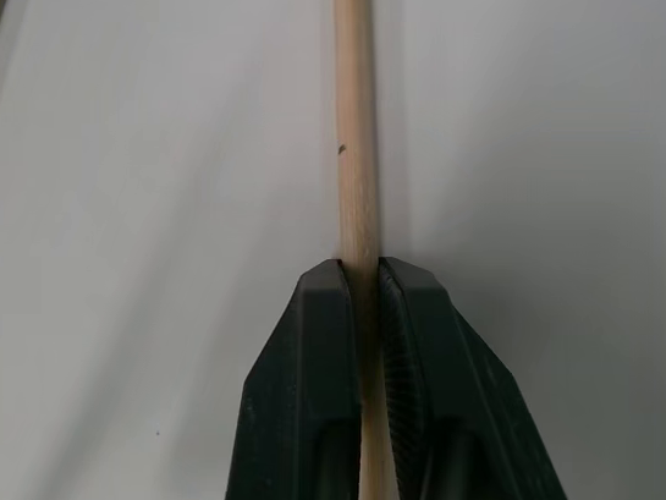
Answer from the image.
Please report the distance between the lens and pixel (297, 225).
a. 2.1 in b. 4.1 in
b
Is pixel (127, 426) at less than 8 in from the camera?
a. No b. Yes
b
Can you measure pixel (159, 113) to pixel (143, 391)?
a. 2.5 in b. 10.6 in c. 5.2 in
a
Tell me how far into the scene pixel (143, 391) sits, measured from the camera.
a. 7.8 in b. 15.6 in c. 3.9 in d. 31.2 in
c
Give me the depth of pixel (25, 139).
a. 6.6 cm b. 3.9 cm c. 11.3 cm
c
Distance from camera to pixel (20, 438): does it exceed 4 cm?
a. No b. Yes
b
